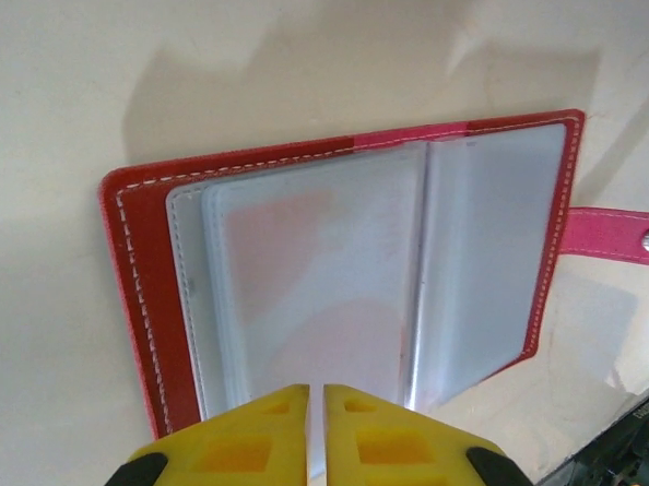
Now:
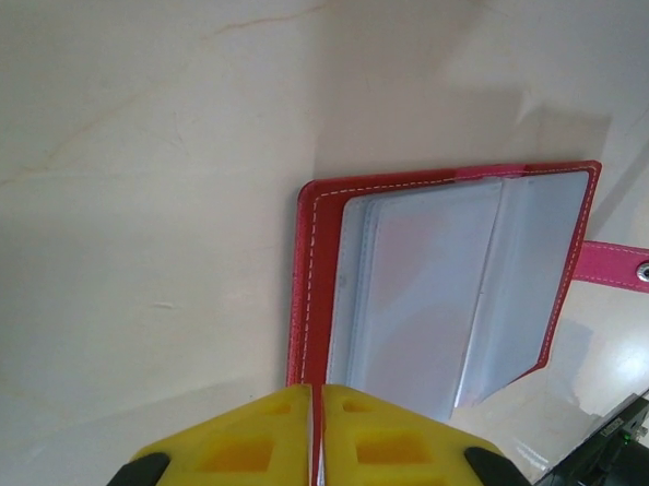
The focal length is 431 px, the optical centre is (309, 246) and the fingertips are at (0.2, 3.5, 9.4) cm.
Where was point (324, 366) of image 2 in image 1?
[191, 388]
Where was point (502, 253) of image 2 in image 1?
[441, 235]
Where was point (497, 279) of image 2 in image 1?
[441, 265]
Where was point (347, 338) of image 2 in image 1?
[216, 354]
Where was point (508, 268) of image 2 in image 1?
[456, 251]
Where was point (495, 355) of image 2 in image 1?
[454, 352]
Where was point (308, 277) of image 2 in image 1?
[136, 289]
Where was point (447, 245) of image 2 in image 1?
[348, 233]
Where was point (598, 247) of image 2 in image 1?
[593, 214]
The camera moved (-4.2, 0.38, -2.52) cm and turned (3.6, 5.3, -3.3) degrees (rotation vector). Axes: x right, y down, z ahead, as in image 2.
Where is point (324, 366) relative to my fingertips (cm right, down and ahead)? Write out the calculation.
Same point in image 1: (191, 388)
Lens distortion: small
Without the rotation = (191, 388) rotated by (-3.6, -5.3, 3.3) degrees = (134, 415)
Disparity in x = 134 − 324 = -190 px
Pixels from centre = 134 − 309 = -175 px
Depth = (focal length × move right − pixels from centre × move ahead) / disparity = (431 × (-4.2) − (-175) × (-2.52)) / (-190) = (-1810.2 − 441) / (-190) = -2251.2 / (-190) = 11.8 cm
Right of the camera = (x − centre x) × depth / focal length = (324 − 309) × 11.8 / 431 = 0.4 cm
Down from the camera = (y − centre y) × depth / focal length = (366 − 246) × 11.8 / 431 = 3.3 cm
From the fingertips = (right, down, depth) − fingertips = (0.4, 3.3, 11.8) − (0.2, 3.5, 9.4) = (0.2, -0.2, 2.4) cm
Would the fingertips close on that exact spot? no
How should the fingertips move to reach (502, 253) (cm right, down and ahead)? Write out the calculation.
Same point in image 1: (441, 235)
Lens distortion: small
Without the rotation = (441, 235) rotated by (-3.6, -5.3, 3.3) degrees = (398, 268)
Disparity in x = 398 − 502 = -104 px
Pixels from centre = 398 − 309 = 89 px
Depth = (focal length × move right − pixels from centre × move ahead) / disparity = (431 × (-4.2) − 89 × (-2.52)) / (-104) = (-1810.2 − (-224.28)) / (-104) = -1585.92 / (-104) = 15.2 cm
Right of the camera = (x − centre x) × depth / focal length = (502 − 309) × 15.2 / 431 = 6.8 cm
Down from the camera = (y − centre y) × depth / focal length = (253 − 246) × 15.2 / 431 = 0.2 cm
From the fingertips = (right, down, depth) − fingertips = (6.8, 0.2, 15.2) − (0.2, 3.5, 9.4) = (6.6, -3.3, 5.8) cm
Would the fingertips close on that exact spot? no
